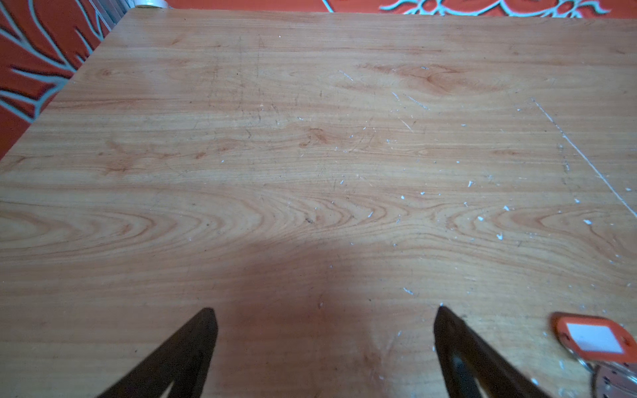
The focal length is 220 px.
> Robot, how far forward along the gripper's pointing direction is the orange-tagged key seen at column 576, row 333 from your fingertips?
27 millimeters
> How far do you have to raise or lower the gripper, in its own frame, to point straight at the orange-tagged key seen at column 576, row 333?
52 millimeters down
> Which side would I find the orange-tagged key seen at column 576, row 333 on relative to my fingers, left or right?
Right
